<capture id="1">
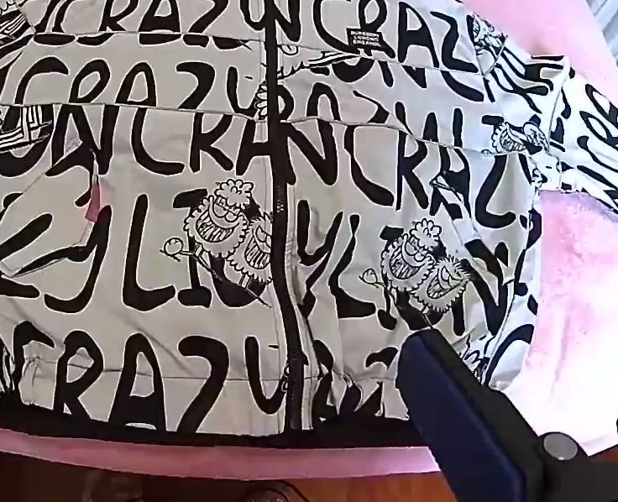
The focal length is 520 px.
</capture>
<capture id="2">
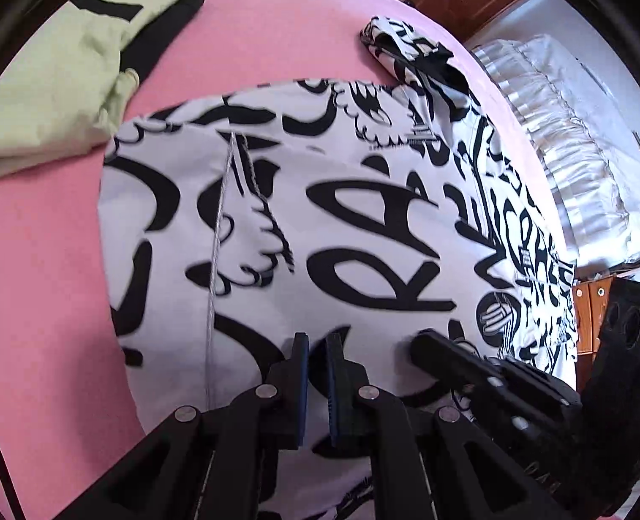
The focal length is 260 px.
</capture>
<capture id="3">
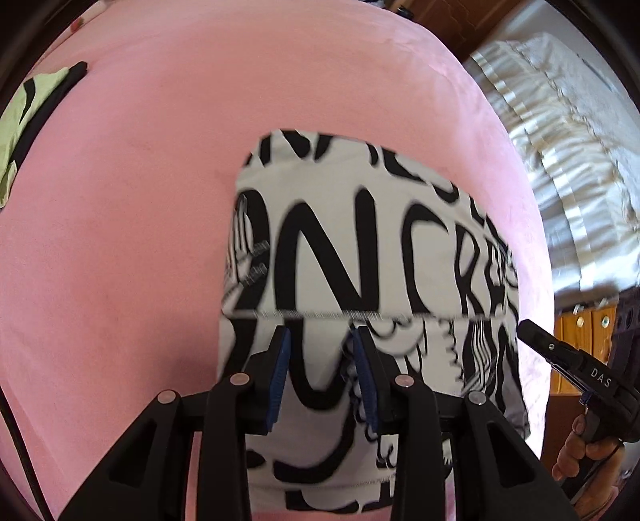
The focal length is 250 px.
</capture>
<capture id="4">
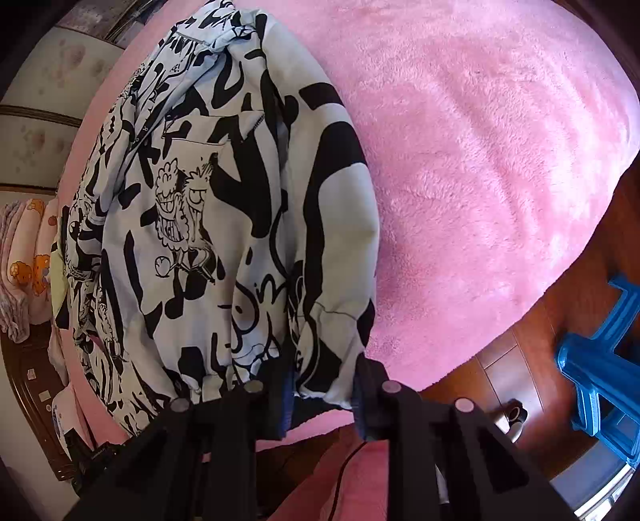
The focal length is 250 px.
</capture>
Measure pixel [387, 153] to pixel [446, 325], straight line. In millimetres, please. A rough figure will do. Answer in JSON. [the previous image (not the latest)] {"value_mm": 152}
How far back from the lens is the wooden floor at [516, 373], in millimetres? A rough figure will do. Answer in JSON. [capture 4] {"value_mm": 483}
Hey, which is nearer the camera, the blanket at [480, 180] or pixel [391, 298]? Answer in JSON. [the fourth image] {"value": "blanket at [480, 180]"}
